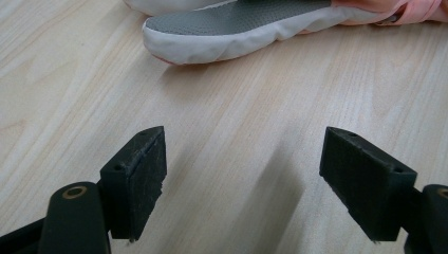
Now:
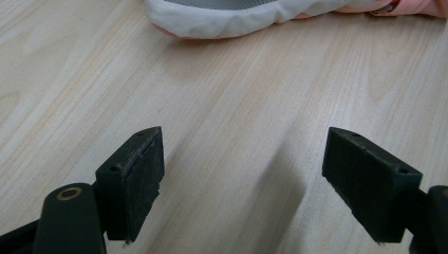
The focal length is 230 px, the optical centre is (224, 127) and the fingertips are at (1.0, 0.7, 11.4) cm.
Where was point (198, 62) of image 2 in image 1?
[198, 84]
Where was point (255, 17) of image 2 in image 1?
[254, 39]
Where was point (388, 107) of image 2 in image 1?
[394, 122]
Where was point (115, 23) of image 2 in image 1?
[115, 47]
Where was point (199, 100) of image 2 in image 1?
[199, 122]
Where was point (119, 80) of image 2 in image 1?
[121, 106]
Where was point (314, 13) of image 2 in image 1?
[314, 29]
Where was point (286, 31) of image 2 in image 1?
[287, 47]
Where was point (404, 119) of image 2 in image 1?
[410, 134]
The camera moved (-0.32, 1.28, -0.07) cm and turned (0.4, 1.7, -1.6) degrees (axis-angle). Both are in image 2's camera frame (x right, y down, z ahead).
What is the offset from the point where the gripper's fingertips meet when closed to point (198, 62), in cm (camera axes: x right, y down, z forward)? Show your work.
Match in image 1: (198, 84)
Lens distortion: small
Without the rotation = (198, 84) rotated by (-0.4, -1.7, 1.6) degrees = (192, 85)
Shift in y = 85 - 62 = 23 px
Pixels from centre = 85 - 127 = -42 px
Depth = (focal length · move down - pixels from centre · move ahead) / shift = (230 · 1.28 - (-42) · (-0.07)) / 23 = (294.4 - 2.94) / 23 = 291.46 / 23 = 12.7 cm
Right of the camera = (x - centre x) · depth / focal length = (198 - 224) · 12.7 / 230 = -1.4 cm
Down from the camera = (y - centre y) · depth / focal length = (62 - 127) · 12.7 / 230 = -3.6 cm
Offset = (right, down, depth) - fingertips = (-1.4, -3.6, 12.7) - (1.0, 0.7, 11.4) = (-2.4, -4.3, 1.3) cm
Is that point where the fingertips would close? no
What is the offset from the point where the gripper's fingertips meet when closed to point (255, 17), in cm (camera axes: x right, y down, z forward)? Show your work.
Match in image 1: (254, 39)
Lens distortion: small
Without the rotation = (254, 39) rotated by (-0.4, -1.7, 1.6) degrees = (249, 42)
Shift in y = 42 - 17 = 25 px
Pixels from centre = 42 - 127 = -85 px
Depth = (focal length · move down - pixels from centre · move ahead) / shift = (230 · 1.28 - (-85) · (-0.07)) / 25 = (294.4 - 5.95) / 25 = 288.45 / 25 = 11.5 cm
Right of the camera = (x - centre x) · depth / focal length = (255 - 224) · 11.5 / 230 = 1.6 cm
Down from the camera = (y - centre y) · depth / focal length = (17 - 127) · 11.5 / 230 = -5.5 cm
Offset = (right, down, depth) - fingertips = (1.6, -5.5, 11.5) - (1.0, 0.7, 11.4) = (0.6, -6.2, 0.1) cm
Is that point where the fingertips would close? no
